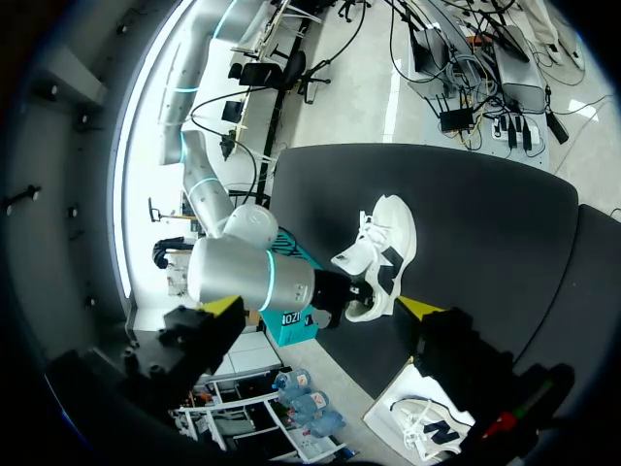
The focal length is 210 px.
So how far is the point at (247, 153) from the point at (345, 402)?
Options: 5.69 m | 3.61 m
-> 3.61 m
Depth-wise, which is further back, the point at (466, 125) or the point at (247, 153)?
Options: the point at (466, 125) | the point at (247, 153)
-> the point at (247, 153)
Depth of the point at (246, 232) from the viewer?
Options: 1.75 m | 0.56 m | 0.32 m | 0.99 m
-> 0.32 m
